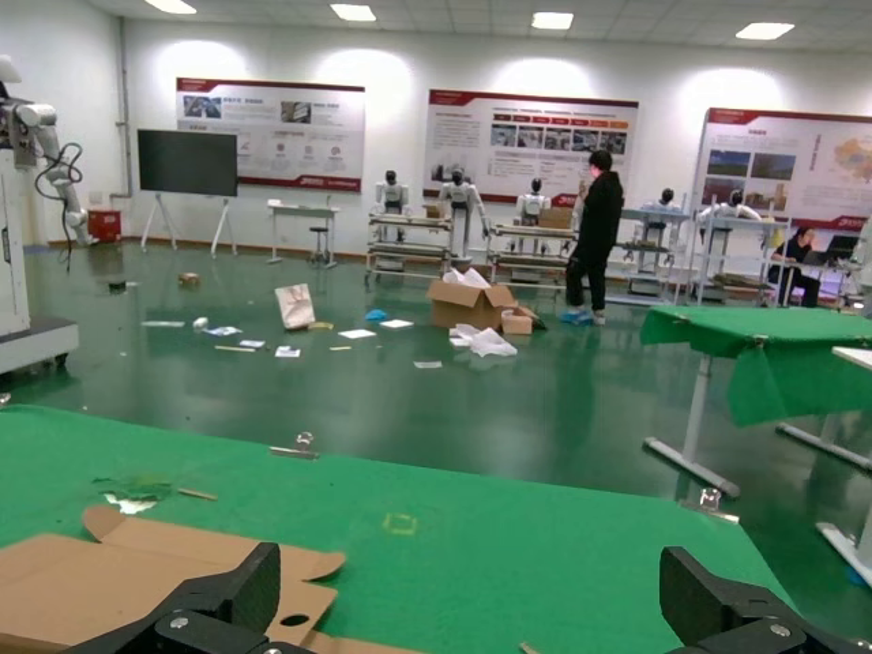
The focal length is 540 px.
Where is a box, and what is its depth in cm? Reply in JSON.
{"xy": [458, 305], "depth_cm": 430.3}
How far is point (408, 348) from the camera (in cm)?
382.0
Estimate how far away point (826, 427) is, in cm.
281.6
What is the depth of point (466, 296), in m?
4.249
